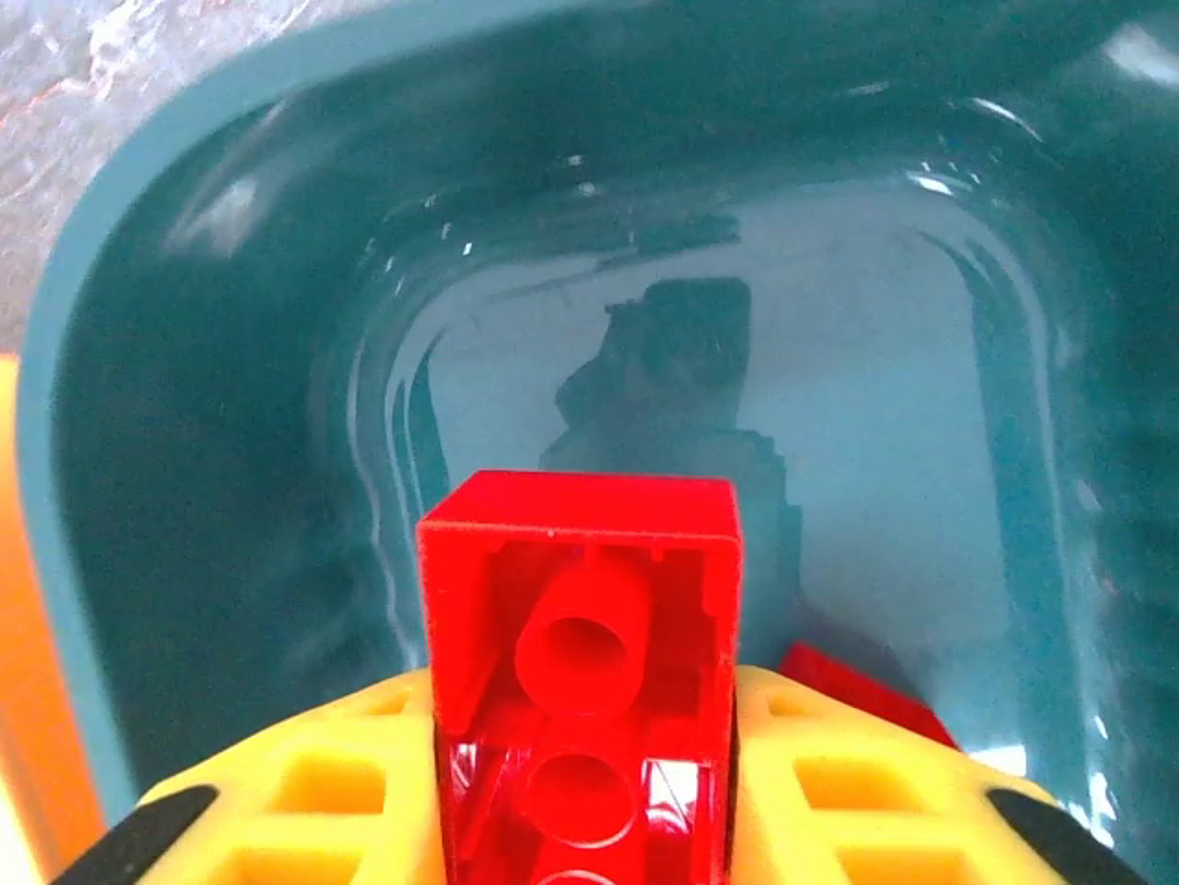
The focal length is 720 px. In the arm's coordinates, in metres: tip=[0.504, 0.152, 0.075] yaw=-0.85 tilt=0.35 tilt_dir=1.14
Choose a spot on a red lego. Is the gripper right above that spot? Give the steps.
Red lego: at (583, 590)
Spot straight below the gripper: (599, 707)
Gap right in the image ≈ 0.001 m
Gap up in the image ≈ 0.023 m
Image right, in the arm's axes = (cos(yaw), sin(yaw)) = (cos(-0.85), sin(-0.85)) = (0.660, -0.751)
Image up, in the arm's axes = (-sin(yaw), cos(yaw)) = (0.751, 0.660)
Move = gap right × image right + gap up × image up = 0.001 × (0.660, -0.751) + 0.023 × (0.751, 0.660) = (0.018, 0.014) m
Target = tip + move = (0.504, 0.152) + (0.018, 0.014) = (0.522, 0.166) m
Length of the move = √(0.018² + 0.014²) = 0.023 m
Lined up (within 0.02 m)? 0.023 ≥ 0.02, so no
